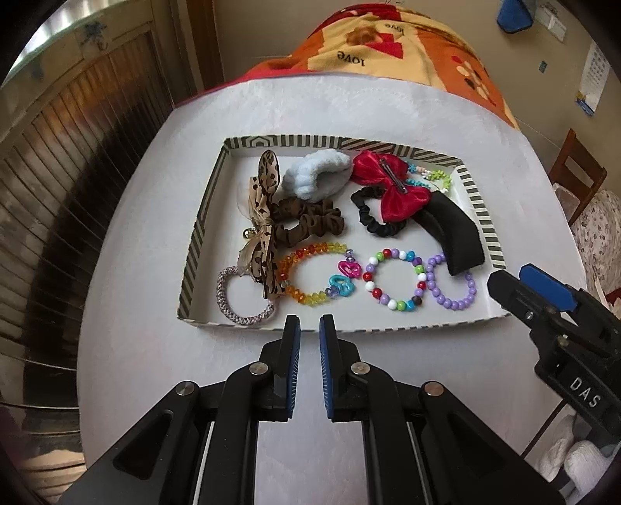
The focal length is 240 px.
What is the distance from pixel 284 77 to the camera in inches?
11.94

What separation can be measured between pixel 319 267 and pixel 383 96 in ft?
0.976

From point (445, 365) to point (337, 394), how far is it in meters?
0.184

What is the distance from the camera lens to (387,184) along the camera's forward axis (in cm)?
25.7

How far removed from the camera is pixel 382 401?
0.062 m

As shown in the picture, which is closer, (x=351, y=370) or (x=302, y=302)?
(x=351, y=370)

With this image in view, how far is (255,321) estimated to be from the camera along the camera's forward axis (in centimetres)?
20.0

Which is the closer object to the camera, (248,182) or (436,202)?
(436,202)

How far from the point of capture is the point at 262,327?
205mm

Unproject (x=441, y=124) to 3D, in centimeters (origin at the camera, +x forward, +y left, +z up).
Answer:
(30.3, -21.6, 22.3)

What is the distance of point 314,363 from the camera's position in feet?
0.635

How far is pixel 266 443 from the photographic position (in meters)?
0.161

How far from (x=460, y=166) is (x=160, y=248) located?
0.404 m

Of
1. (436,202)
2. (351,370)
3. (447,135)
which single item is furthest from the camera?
(447,135)

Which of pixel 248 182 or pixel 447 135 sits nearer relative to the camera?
pixel 248 182

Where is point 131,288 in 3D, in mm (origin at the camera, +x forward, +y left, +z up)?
(210, 199, -31)

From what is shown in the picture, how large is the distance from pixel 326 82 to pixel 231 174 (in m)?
0.221

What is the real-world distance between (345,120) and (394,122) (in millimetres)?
76

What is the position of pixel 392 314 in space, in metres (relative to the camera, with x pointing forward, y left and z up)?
(0.214, -0.078, -0.051)

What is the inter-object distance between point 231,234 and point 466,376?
0.954ft

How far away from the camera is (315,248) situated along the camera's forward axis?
0.766 ft

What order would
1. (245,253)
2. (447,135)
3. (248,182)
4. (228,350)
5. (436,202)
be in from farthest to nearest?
(447,135)
(248,182)
(436,202)
(245,253)
(228,350)

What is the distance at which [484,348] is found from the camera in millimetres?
201
